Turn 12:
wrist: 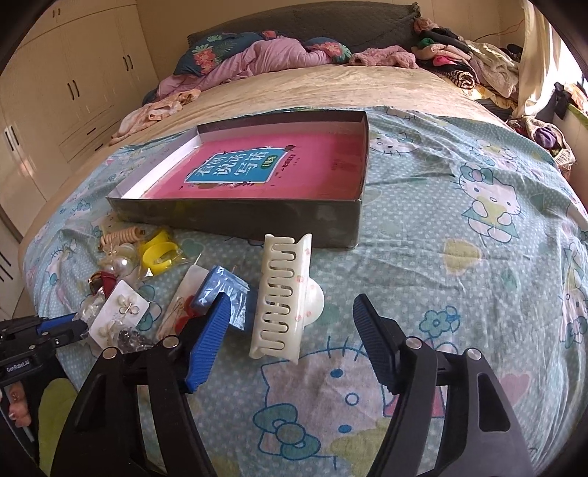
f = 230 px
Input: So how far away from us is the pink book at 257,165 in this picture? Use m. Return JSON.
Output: {"estimate_m": 0.252}
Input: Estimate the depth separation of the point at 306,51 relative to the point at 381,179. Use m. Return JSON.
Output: {"estimate_m": 0.869}
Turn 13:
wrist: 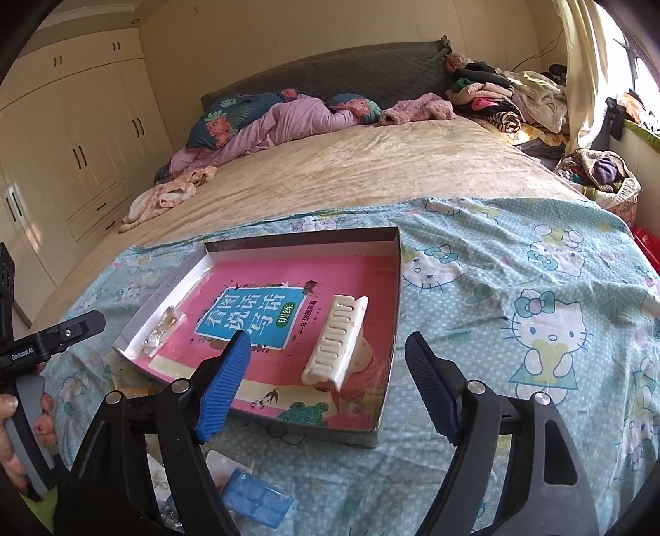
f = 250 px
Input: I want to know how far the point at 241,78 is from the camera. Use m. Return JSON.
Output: {"estimate_m": 1.720}
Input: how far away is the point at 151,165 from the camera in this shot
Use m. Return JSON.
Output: {"estimate_m": 2.040}
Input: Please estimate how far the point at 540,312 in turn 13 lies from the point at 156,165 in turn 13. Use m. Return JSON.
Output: {"estimate_m": 3.077}
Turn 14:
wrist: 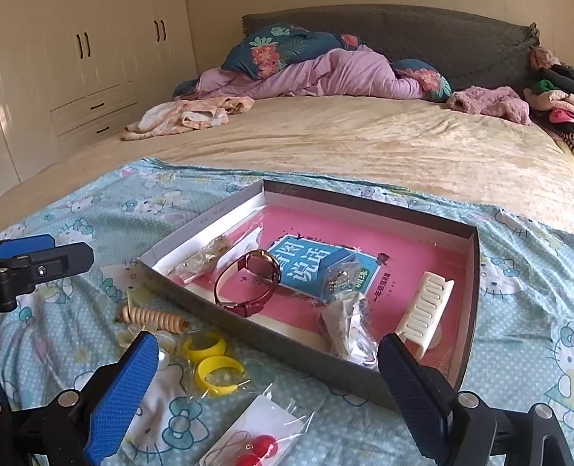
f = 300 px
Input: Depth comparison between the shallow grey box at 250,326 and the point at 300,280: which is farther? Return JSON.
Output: {"estimate": "point at 300,280"}
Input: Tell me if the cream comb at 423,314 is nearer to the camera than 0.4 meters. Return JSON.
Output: {"estimate": true}
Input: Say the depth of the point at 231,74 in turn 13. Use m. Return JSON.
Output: {"estimate_m": 1.695}
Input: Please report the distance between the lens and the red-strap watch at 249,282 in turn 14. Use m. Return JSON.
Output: {"estimate_m": 0.295}
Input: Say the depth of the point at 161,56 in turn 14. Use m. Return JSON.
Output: {"estimate_m": 2.230}
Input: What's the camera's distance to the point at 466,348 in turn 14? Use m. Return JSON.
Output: {"estimate_m": 0.175}
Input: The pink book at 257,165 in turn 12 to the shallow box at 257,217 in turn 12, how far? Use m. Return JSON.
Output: {"estimate_m": 0.121}
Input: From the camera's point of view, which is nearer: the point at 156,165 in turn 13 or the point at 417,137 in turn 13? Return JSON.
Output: {"estimate": "point at 417,137 in turn 13"}
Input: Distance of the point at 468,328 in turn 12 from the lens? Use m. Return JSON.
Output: {"estimate_m": 0.102}
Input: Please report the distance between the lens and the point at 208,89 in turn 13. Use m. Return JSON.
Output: {"estimate_m": 1.809}
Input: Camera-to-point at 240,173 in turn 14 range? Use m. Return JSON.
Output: {"estimate_m": 0.548}
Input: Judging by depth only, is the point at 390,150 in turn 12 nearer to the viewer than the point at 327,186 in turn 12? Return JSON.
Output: {"estimate": false}
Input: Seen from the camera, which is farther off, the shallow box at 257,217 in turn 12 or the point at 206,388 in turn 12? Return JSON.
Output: {"estimate": "shallow box at 257,217 in turn 12"}
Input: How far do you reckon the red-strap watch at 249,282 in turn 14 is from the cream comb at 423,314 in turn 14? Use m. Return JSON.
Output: {"estimate_m": 0.169}
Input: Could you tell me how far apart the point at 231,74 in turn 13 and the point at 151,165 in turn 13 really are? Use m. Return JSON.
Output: {"estimate_m": 1.255}
